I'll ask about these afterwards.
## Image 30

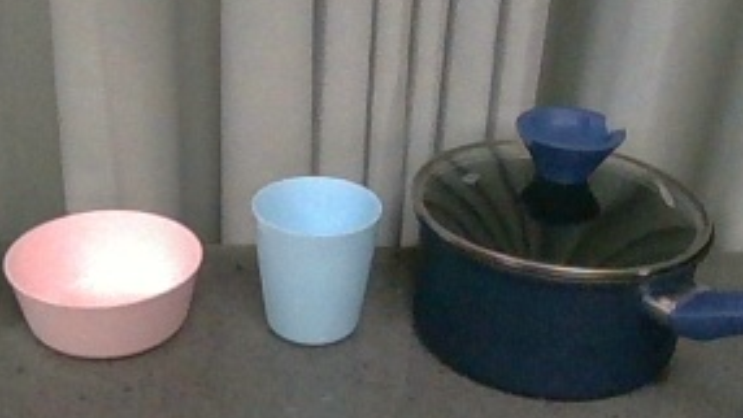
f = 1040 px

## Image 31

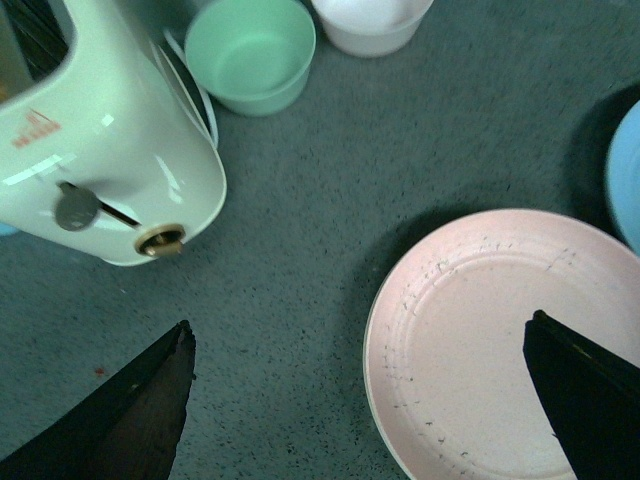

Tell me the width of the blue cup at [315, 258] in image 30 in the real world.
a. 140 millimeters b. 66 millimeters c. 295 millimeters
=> b
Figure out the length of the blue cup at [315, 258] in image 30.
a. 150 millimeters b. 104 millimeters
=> b
